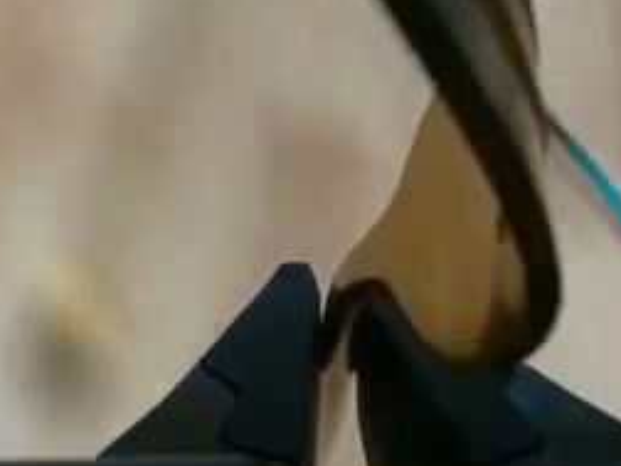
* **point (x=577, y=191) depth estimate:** 13 inches
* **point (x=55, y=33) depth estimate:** 12 inches
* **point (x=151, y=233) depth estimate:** 12 inches
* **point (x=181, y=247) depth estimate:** 12 inches
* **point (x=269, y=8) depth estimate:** 13 inches
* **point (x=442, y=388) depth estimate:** 3 inches
